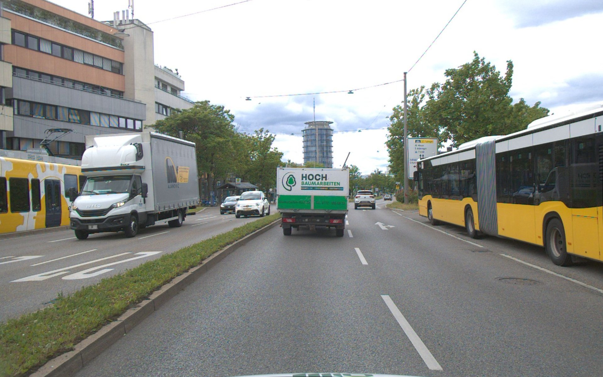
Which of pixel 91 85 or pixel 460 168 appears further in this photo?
pixel 91 85

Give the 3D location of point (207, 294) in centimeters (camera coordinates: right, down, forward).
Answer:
(-142, 149, 730)

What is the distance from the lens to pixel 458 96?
1047 inches

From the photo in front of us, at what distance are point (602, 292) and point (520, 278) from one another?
5.05 feet

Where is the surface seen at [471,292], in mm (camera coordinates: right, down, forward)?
(2496, 1543, 7658)

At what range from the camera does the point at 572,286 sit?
8.25 metres

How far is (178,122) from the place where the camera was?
56908 millimetres

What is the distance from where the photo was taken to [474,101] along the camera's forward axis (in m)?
24.2

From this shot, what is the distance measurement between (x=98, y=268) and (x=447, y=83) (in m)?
21.1

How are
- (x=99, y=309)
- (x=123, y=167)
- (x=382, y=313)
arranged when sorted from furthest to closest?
(x=123, y=167)
(x=382, y=313)
(x=99, y=309)

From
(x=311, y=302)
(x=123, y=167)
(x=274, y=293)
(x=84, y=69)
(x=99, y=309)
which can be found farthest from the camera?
(x=84, y=69)

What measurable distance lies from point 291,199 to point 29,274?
23.3ft

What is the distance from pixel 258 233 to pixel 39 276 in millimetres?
7352

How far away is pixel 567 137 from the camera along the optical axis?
32.7 ft

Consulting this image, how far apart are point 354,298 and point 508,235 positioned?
775 centimetres

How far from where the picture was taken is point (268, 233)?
1713 centimetres

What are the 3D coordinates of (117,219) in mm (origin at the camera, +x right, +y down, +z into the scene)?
(-6427, 1118, 17275)

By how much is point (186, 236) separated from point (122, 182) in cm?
390

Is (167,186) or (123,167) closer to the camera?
(123,167)

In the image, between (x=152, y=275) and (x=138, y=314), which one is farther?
(x=152, y=275)

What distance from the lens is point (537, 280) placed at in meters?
8.90

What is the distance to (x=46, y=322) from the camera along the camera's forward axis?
501cm

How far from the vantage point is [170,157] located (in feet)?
69.6
